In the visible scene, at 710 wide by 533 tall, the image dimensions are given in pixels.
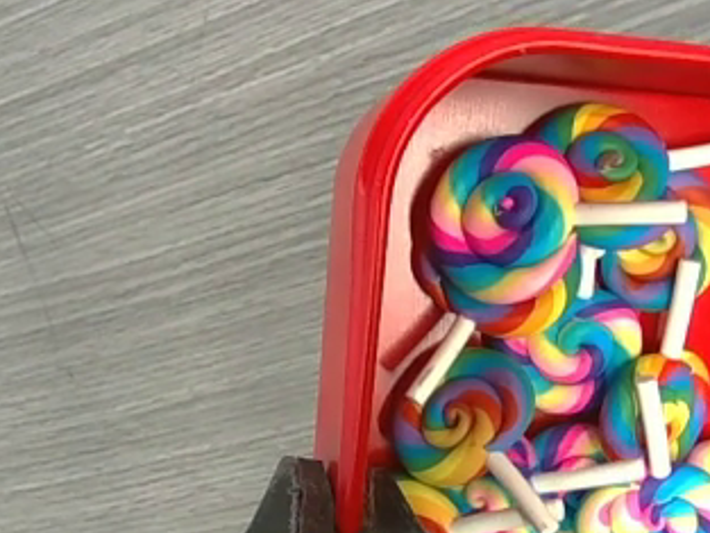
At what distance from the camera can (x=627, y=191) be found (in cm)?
15.5

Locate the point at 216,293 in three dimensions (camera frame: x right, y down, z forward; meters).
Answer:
(-0.041, 0.009, 0.265)

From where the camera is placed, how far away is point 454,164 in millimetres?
151

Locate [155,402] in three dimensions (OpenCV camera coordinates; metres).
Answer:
(-0.061, 0.042, 0.268)

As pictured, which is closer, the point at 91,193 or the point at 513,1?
the point at 513,1

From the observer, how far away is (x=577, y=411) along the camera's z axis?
0.512 feet

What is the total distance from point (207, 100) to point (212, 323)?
66 millimetres

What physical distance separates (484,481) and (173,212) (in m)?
0.152

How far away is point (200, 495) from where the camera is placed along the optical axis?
10.28 inches

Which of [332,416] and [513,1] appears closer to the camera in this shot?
[332,416]

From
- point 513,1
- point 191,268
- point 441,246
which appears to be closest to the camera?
point 441,246

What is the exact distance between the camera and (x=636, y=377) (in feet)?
0.503

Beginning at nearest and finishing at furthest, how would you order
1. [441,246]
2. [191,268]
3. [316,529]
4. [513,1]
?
[316,529]
[441,246]
[513,1]
[191,268]

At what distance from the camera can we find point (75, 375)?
277mm

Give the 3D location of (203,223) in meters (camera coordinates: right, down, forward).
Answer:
(-0.045, -0.012, 0.268)

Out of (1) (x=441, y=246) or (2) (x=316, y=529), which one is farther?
(1) (x=441, y=246)

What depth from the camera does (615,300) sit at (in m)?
0.158

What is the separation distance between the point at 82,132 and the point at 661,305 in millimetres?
193

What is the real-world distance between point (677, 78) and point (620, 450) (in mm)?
63

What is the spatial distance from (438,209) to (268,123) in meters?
0.126

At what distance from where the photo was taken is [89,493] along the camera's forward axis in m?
0.272

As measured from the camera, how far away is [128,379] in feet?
0.891

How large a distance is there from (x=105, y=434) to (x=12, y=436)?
34 millimetres
